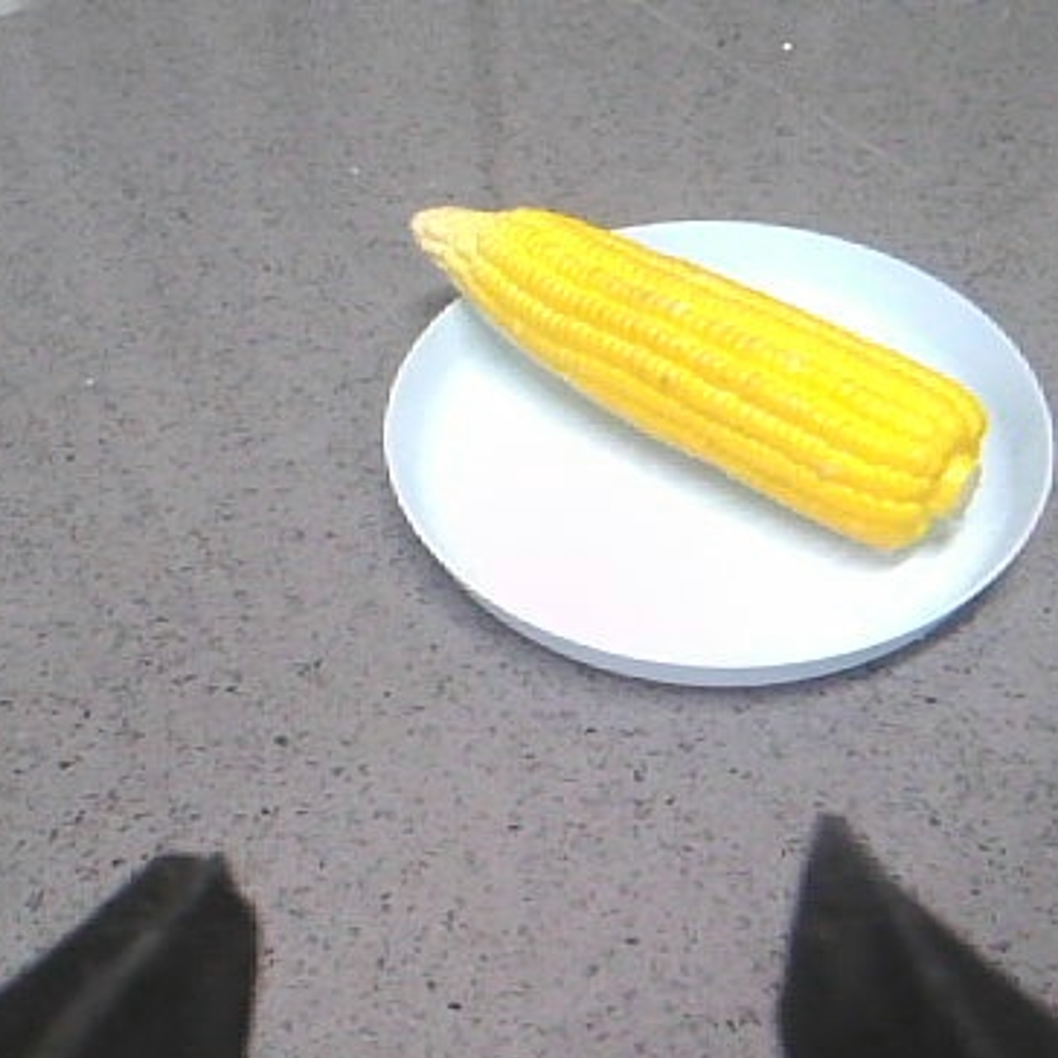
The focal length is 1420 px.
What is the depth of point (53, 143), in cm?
54.3
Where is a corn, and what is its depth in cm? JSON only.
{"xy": [803, 408], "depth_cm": 36.0}
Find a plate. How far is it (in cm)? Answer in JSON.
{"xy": [623, 553], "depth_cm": 38.5}
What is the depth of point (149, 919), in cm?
10.2
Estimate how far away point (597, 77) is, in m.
0.55
